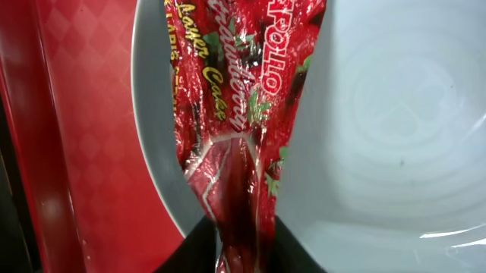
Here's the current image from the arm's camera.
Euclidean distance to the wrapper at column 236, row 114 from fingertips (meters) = 0.045
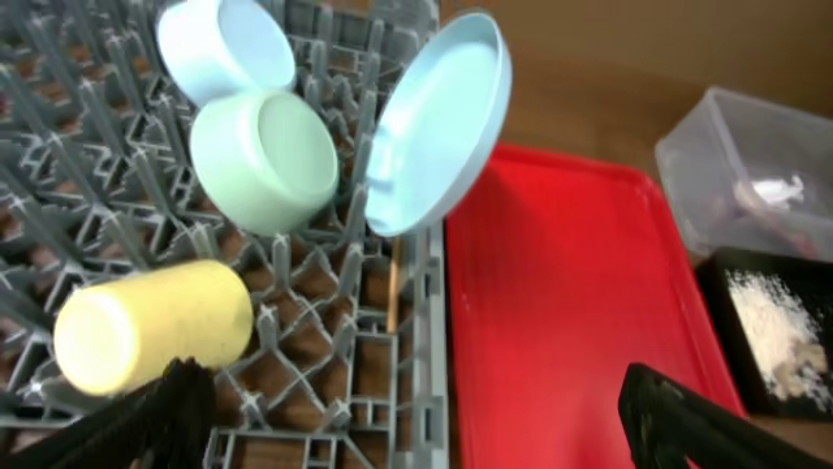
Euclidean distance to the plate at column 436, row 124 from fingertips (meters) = 0.306
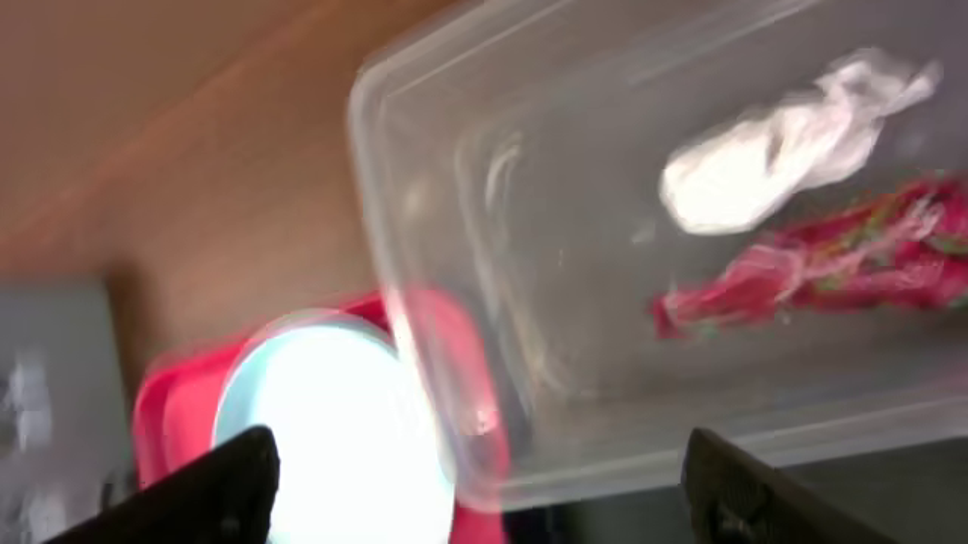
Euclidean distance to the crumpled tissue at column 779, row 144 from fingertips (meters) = 0.181
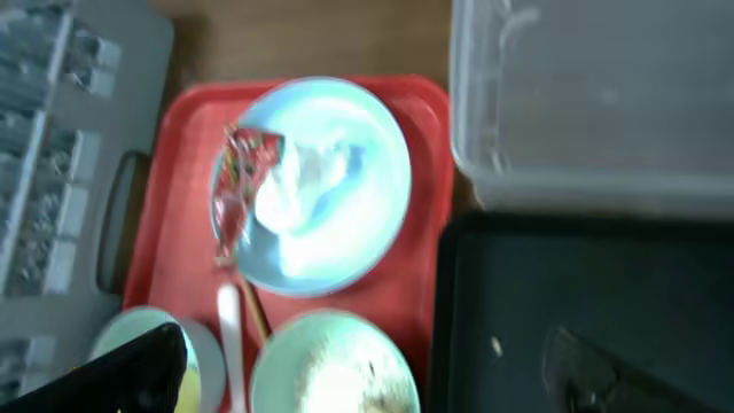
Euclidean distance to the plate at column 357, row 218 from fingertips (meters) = 0.217
